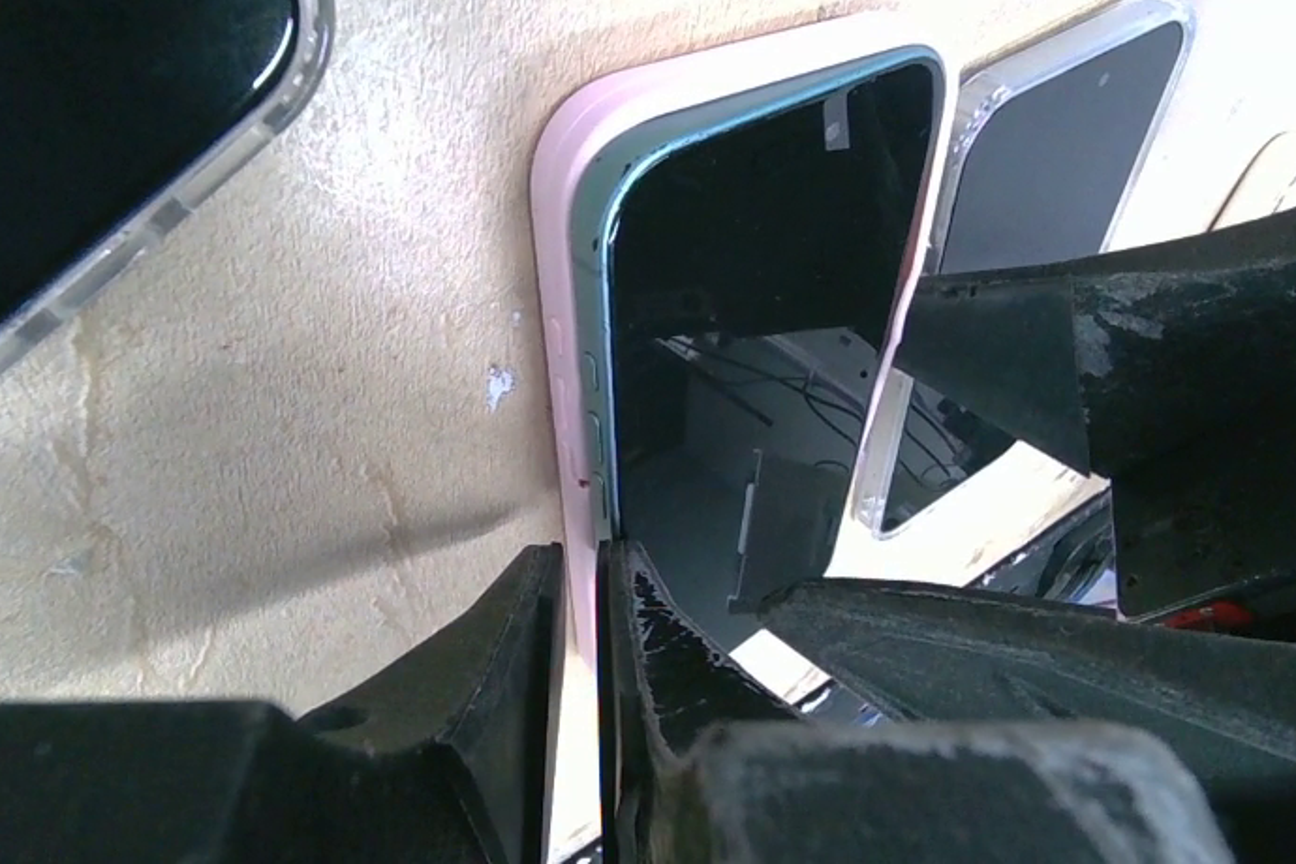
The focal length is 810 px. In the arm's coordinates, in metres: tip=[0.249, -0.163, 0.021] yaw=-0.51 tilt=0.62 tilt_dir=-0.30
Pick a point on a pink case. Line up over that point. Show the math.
Pink case: at (656, 89)
Spot straight below the gripper: (540, 505)
Offset right in the picture ≈ 0.018 m
Offset up in the picture ≈ 0.079 m
Picture right, in the arm's axes = (cos(yaw), sin(yaw)) = (cos(-0.51), sin(-0.51)) = (0.873, -0.488)
Picture up, in the arm's axes = (-sin(yaw), cos(yaw)) = (0.488, 0.873)
Move = offset right · picture right + offset up · picture up = 0.018 · (0.873, -0.488) + 0.079 · (0.488, 0.873) = (0.054, 0.060) m
Target = tip + move = (0.249, -0.163) + (0.054, 0.060) = (0.303, -0.103) m
Distance to move = √(0.054² + 0.060²) = 0.081 m
Lined up already (within 0.02 m)? 0.081 ≥ 0.02, so no
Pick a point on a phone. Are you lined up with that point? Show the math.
Phone: at (53, 94)
Spot straight below the gripper: (540, 505)
Offset right in the picture ≈ -0.049 m
Offset up in the picture ≈ 0.092 m
Picture right, in the arm's axes = (cos(yaw), sin(yaw)) = (cos(-0.51), sin(-0.51)) = (0.873, -0.488)
Picture up, in the arm's axes = (-sin(yaw), cos(yaw)) = (0.488, 0.873)
Move = offset right · picture right + offset up · picture up = -0.049 · (0.873, -0.488) + 0.092 · (0.488, 0.873) = (0.002, 0.104) m
Target = tip + move = (0.249, -0.163) + (0.002, 0.104) = (0.251, -0.059) m
Distance to move = √(0.002² + 0.104²) = 0.104 m
Lined up (within 0.02 m)? 0.104 ≥ 0.02, so no
